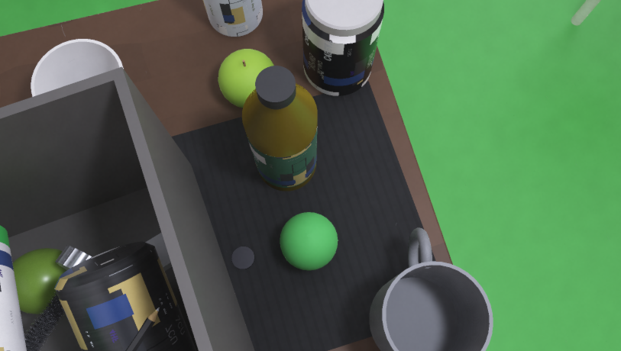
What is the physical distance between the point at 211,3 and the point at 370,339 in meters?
0.380

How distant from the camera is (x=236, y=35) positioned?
2.012 feet

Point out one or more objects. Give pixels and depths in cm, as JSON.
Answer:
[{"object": "coin", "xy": [243, 257], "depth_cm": 54.5}, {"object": "ball", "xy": [308, 241], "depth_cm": 49.5}, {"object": "mug", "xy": [431, 310], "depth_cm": 52.8}, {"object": "bottle", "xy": [282, 129], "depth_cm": 42.6}]

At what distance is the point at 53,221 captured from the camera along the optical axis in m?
0.556

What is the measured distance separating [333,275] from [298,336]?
6.8cm

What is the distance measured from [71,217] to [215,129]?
0.176 metres

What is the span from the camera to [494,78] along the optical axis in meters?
1.377

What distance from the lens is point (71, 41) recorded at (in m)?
0.523

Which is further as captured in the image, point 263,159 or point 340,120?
point 340,120

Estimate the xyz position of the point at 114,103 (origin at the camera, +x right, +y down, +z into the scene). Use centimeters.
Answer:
(-14.3, -5.3, 39.0)

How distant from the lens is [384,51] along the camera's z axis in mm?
1401

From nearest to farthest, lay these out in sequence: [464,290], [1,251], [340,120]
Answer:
[1,251], [464,290], [340,120]

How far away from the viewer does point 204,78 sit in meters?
0.607

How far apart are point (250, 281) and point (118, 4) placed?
116.2 cm

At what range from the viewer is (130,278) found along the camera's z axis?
404 mm

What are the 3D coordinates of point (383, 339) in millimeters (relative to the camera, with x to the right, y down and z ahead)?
(61, 139, 452)

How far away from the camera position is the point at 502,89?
1.369 m

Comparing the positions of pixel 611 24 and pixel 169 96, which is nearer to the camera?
pixel 169 96
